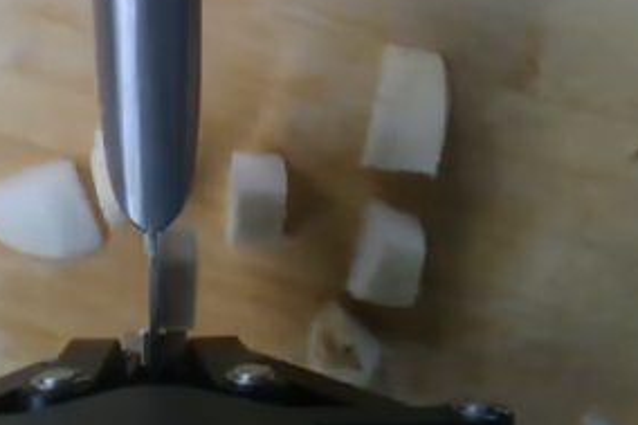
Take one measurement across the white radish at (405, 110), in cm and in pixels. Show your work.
Actual size ≈ 1.9 cm
Endpoints: (375, 104), (445, 119)
Size in pixels = √((445 - 375)² + (119 - 104)²) = 72 px
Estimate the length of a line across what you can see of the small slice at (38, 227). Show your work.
Actual size ≈ 2.9 cm
Endpoints: (17, 173), (50, 257)
Size in pixels = √((50 - 17)² + (257 - 173)²) = 90 px
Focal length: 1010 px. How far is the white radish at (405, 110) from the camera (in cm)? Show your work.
Distance = focal length × actual size / size in pixels = 1010 × 1.9 / 72 = 26.7 cm
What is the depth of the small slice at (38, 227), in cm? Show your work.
Distance = focal length × actual size / size in pixels = 1010 × 2.9 / 90 = 32.5 cm
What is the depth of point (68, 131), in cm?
31.6
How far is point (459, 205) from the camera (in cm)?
30.0
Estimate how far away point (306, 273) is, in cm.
31.3
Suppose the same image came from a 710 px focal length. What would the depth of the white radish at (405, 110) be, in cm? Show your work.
Distance = focal length × actual size / size in pixels = 710 × 1.9 / 72 = 18.7 cm
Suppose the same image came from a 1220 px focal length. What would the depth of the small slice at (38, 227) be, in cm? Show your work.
Distance = focal length × actual size / size in pixels = 1220 × 2.9 / 90 = 39.3 cm
